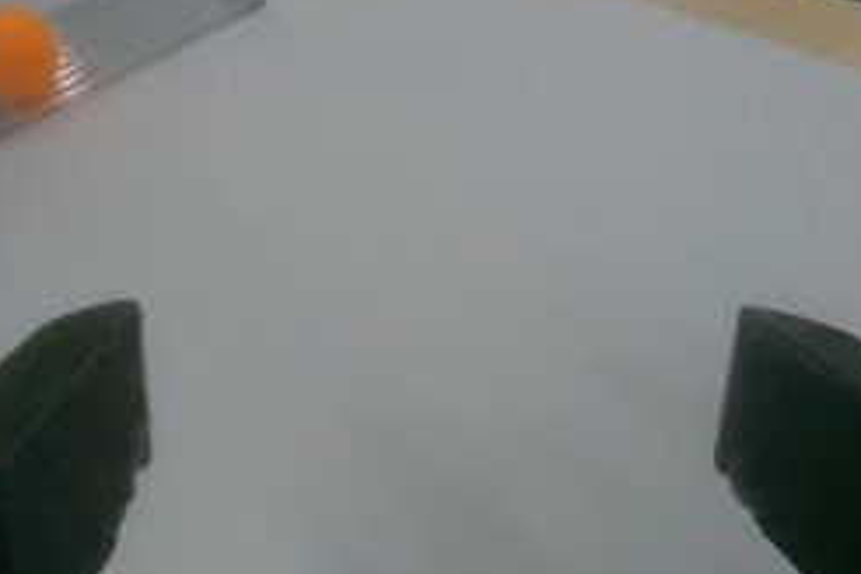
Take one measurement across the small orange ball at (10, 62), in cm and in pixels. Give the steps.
Physical size ≈ 4.0 cm
Edges: (10, 8), (10, 99)
Apparent size = 99 − 8 = 91 px
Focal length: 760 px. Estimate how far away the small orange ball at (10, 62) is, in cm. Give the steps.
Depth = focal length × physical size / apparent size = 760 × 4.0 / 91 = 33.4 cm
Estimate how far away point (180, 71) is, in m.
0.37
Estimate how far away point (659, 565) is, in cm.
18.6
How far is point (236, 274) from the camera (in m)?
0.27
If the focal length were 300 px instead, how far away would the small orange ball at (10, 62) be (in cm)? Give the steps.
Depth = focal length × physical size / apparent size = 300 × 4.0 / 91 = 13.2 cm
